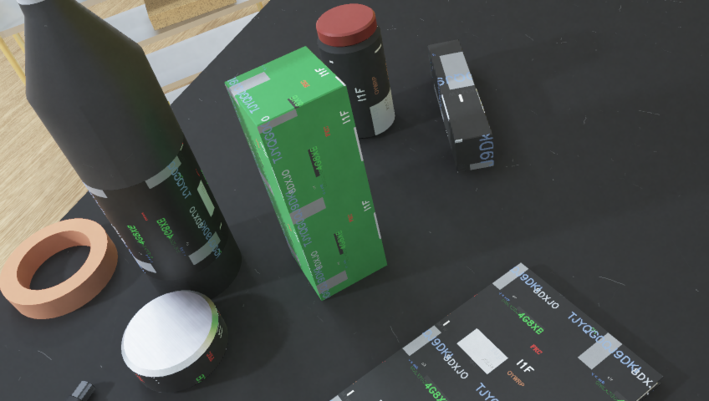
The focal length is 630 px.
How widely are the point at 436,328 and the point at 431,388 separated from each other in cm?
5.3

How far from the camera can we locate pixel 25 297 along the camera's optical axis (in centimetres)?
60.0

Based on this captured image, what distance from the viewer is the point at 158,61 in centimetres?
192.3

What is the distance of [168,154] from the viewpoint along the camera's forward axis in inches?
19.15

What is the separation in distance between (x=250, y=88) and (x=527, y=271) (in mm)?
276

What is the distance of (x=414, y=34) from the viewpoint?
846 millimetres

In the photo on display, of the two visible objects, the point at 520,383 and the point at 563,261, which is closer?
the point at 520,383

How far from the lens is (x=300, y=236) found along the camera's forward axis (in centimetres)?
50.2

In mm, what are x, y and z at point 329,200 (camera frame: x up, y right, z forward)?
(0, -19, 495)

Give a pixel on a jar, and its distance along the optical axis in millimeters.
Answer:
[358, 64], 637 millimeters

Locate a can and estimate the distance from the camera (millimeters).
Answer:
(175,341), 519 millimeters

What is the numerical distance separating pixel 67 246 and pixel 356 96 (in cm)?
34.9

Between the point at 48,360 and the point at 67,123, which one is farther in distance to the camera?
the point at 48,360

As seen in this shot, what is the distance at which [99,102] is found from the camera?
428 mm

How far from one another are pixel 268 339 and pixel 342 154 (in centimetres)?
18.4

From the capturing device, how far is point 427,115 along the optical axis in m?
0.721

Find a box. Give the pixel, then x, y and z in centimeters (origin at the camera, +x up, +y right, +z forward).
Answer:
(461,107), at (9.7, 11.1, 65.1)

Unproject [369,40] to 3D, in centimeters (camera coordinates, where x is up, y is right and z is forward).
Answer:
(16.1, 1.5, 63.0)

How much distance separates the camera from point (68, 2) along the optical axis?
416mm
